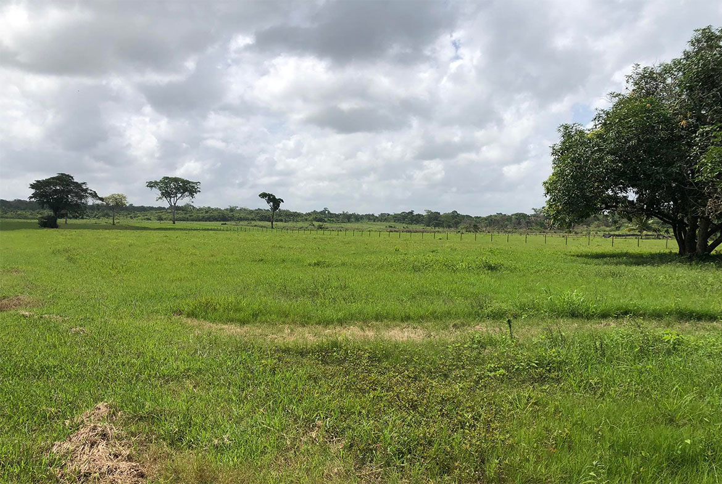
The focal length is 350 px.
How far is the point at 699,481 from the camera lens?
10.5 feet

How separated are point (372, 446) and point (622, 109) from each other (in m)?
21.7

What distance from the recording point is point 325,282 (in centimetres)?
1224

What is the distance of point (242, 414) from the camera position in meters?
4.19

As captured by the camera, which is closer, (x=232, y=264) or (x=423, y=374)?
(x=423, y=374)

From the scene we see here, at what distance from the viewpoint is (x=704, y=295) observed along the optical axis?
1001cm

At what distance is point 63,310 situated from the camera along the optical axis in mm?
8898

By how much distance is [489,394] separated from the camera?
4.55 m

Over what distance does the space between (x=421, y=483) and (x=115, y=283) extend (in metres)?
13.0

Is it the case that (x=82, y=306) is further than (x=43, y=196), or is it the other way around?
(x=43, y=196)

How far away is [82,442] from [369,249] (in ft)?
76.4

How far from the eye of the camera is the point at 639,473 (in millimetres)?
3264

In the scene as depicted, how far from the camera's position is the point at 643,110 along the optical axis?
17375 mm

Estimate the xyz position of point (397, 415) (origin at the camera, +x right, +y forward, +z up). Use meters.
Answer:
(0.43, 4.08, -2.03)

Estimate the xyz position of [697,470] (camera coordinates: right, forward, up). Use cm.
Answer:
(317, 330, -215)

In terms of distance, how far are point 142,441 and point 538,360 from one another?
17.8 feet

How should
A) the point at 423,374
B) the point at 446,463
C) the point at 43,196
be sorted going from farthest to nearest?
the point at 43,196 → the point at 423,374 → the point at 446,463

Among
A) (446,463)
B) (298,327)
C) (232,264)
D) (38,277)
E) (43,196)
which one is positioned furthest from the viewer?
(43,196)

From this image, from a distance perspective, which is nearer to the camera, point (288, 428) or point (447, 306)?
point (288, 428)

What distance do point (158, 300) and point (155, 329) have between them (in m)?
3.11

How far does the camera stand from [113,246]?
85.4 ft

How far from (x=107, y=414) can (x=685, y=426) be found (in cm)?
652

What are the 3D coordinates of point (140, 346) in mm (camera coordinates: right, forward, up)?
(-3967, 6305, -1887)
